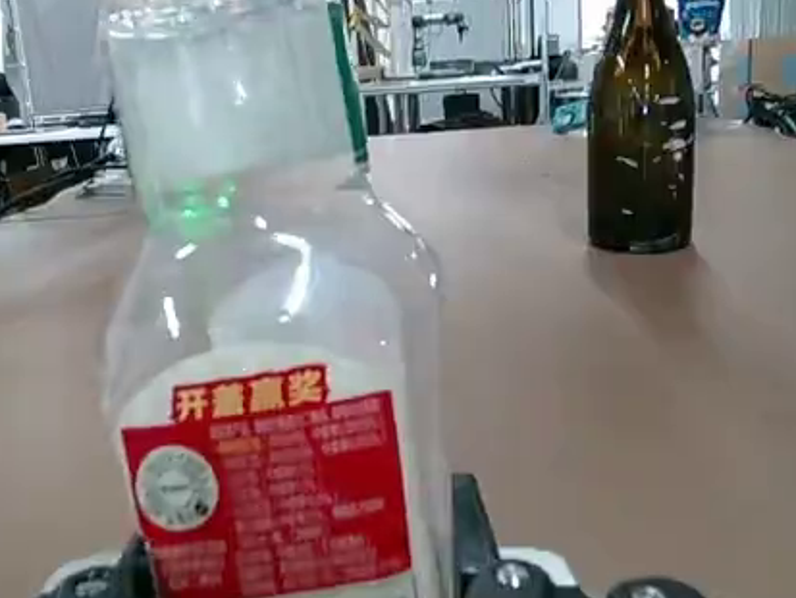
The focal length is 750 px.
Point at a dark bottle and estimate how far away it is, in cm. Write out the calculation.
Pixel: (642, 99)
Edges: (598, 65), (687, 65)
Apparent span = 687 - 598 = 89 px
True span ≈ 6.9 cm
Distance from the camera = focal length * true span / apparent span = 750 * 6.9 / 89 = 58.1 cm
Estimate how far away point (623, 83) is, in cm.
60.2
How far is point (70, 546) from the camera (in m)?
0.278
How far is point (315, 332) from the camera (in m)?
0.108
